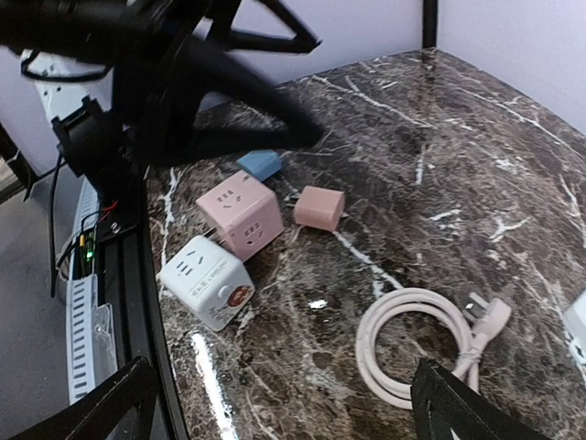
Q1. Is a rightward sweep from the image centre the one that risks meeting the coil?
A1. yes

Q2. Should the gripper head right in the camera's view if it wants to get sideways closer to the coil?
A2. yes

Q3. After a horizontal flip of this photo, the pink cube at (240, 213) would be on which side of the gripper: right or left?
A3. right

